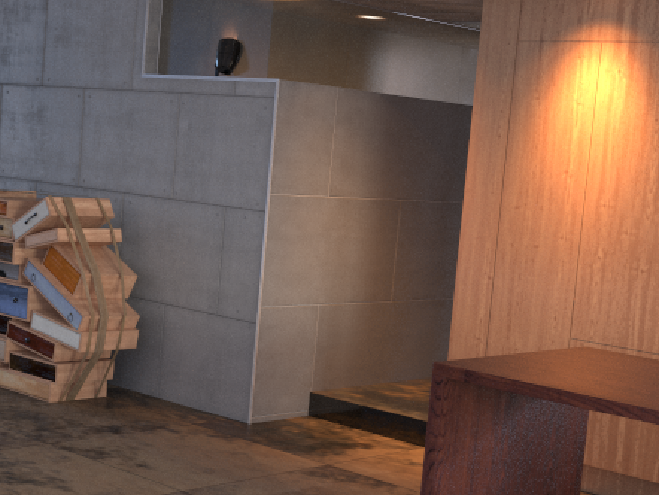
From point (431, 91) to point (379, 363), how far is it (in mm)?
1995

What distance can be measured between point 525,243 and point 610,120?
2.76 feet

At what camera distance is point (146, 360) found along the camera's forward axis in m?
8.86

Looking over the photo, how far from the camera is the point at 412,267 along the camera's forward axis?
9.29 m

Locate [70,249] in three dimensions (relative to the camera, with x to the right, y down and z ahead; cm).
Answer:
(-167, 2, 848)

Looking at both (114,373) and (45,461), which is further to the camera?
(114,373)

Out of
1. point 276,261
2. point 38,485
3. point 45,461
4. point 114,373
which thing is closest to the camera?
point 38,485

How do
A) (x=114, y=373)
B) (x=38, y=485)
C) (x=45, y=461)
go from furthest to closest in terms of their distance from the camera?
(x=114, y=373)
(x=45, y=461)
(x=38, y=485)

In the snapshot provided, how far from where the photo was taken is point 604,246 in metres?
7.15

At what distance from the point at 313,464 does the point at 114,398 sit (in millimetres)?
1874

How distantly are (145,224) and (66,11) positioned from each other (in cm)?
176

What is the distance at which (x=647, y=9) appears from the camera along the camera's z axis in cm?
699

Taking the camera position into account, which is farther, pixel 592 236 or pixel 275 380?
pixel 275 380

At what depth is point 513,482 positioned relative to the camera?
556 cm

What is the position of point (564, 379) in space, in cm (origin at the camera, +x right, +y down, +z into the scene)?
(88, 50, 498)

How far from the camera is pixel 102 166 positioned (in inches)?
361

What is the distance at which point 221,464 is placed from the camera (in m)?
7.12

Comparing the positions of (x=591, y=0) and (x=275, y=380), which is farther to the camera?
(x=275, y=380)

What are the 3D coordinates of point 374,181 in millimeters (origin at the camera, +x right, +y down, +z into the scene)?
(301, -441, 8867)

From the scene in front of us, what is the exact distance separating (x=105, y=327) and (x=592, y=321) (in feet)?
9.98

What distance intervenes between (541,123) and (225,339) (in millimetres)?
2429

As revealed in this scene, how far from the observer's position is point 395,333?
30.3ft

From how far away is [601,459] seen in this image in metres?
7.15
